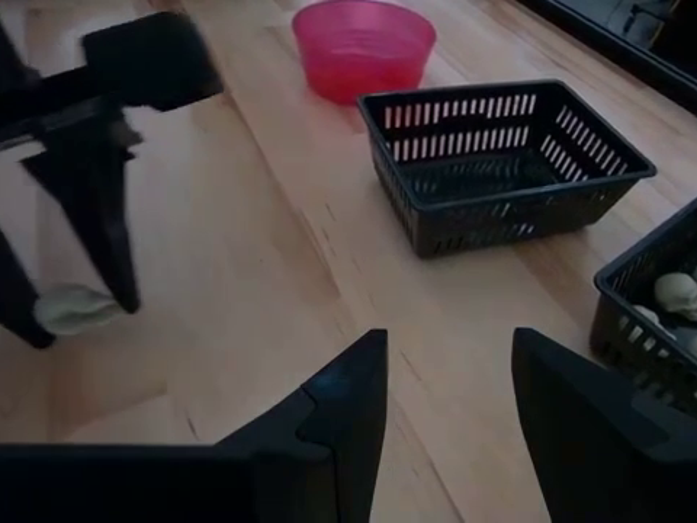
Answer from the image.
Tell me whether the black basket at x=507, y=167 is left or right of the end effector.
Right.
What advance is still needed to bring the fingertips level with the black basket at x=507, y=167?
25.3 centimetres.
